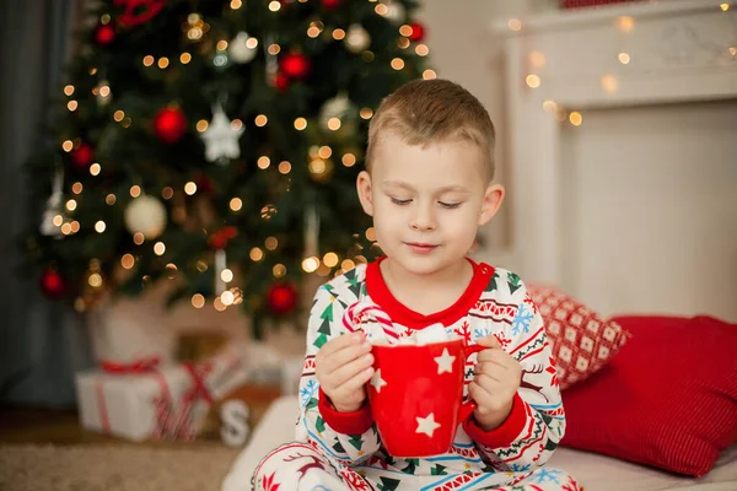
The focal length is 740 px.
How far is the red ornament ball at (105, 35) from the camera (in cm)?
243.4
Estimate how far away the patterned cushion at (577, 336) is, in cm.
137.8
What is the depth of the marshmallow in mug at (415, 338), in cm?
83.3
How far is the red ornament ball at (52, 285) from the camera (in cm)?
255.3
